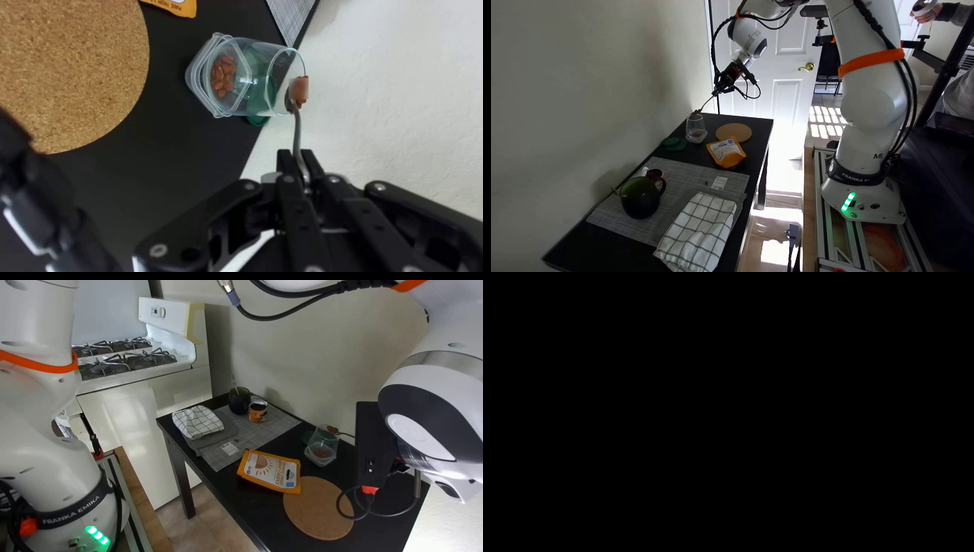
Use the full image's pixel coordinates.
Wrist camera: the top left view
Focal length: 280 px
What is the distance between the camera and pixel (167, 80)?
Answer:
approximately 31.4 cm
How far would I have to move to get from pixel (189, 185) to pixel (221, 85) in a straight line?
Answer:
approximately 13.9 cm
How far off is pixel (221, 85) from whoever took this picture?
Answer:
approximately 35.4 cm
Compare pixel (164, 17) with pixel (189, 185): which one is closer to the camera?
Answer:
pixel (164, 17)
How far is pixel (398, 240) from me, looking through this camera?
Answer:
approximately 8.1 cm
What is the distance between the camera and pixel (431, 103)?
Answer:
approximately 37.7 cm
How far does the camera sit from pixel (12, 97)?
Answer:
approximately 20.2 cm
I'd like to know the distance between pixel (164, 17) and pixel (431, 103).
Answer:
approximately 35.9 cm
